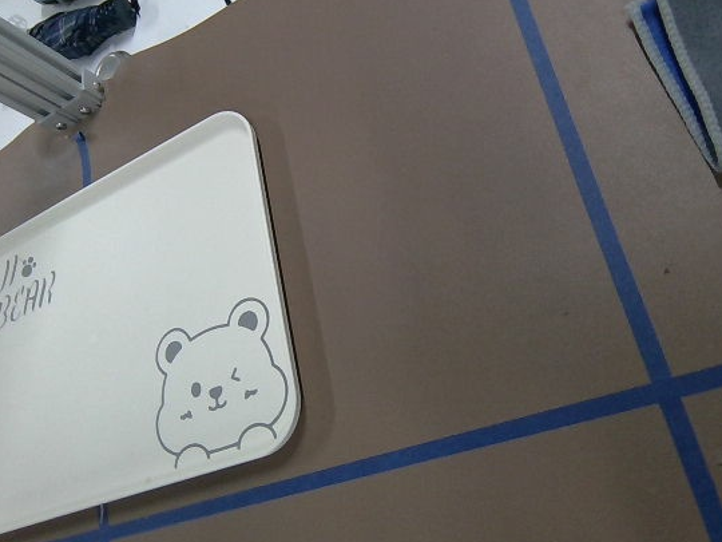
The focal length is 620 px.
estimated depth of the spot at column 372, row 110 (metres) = 0.430
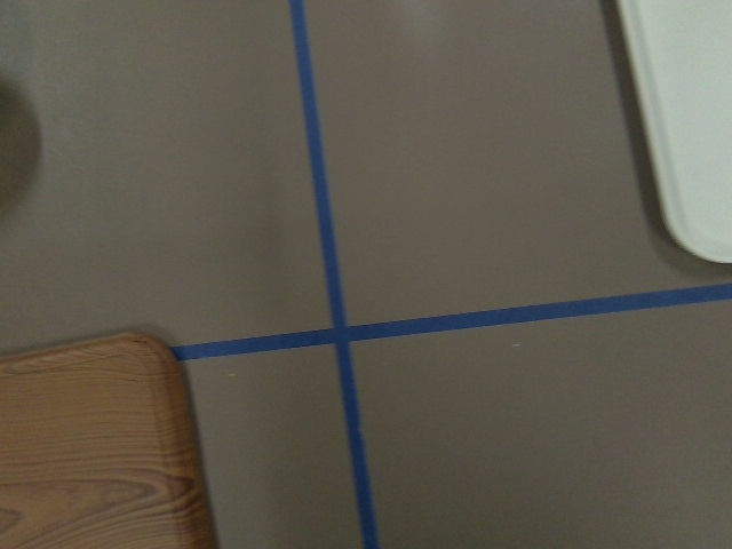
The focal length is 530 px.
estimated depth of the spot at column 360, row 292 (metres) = 0.360
